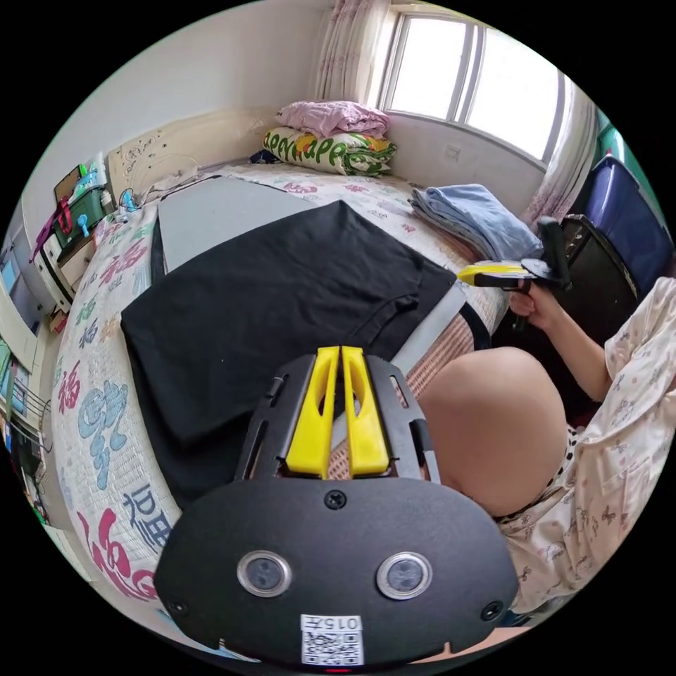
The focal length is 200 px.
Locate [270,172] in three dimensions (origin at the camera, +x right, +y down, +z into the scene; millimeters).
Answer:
(-658, -1633, 1386)

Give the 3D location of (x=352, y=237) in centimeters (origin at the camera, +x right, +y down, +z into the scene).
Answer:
(4.2, -35.8, 60.6)

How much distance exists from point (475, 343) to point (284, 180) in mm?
1623

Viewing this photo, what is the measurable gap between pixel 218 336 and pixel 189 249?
1.570 feet

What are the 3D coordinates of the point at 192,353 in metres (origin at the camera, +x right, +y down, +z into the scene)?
(-0.299, 0.017, 0.336)

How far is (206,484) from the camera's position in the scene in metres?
0.223

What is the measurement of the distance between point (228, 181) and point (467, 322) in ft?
6.307

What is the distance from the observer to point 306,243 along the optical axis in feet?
1.828

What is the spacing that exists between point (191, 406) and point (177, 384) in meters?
0.058

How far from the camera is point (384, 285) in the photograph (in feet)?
1.607

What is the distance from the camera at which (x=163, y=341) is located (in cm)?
33.7

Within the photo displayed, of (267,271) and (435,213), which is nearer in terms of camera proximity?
(267,271)

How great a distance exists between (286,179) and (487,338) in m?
1.676

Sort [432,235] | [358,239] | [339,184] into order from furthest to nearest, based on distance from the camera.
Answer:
1. [339,184]
2. [432,235]
3. [358,239]

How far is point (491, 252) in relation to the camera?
0.677 meters

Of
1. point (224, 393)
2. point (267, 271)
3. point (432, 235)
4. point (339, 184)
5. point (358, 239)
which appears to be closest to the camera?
point (224, 393)

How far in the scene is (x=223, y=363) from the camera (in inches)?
13.15

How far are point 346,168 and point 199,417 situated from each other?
2.212m

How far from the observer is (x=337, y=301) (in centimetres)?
44.4

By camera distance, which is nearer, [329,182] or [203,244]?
[203,244]

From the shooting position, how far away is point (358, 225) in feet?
2.122

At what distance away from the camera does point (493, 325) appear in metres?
0.604

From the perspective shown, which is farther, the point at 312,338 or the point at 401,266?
the point at 401,266
